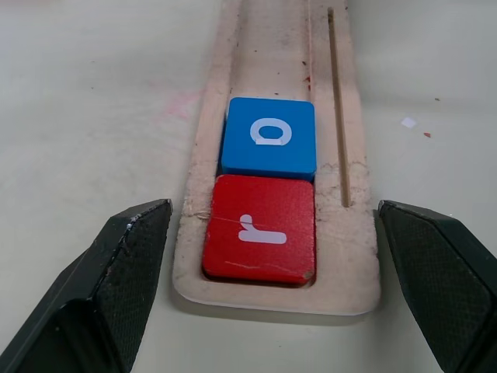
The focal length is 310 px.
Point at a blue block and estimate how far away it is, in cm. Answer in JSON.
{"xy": [269, 135], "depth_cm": 10.3}
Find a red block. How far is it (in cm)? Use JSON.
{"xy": [259, 237], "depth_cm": 8.8}
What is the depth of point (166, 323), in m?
0.08
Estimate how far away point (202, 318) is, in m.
0.08
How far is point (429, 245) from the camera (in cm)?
7.4
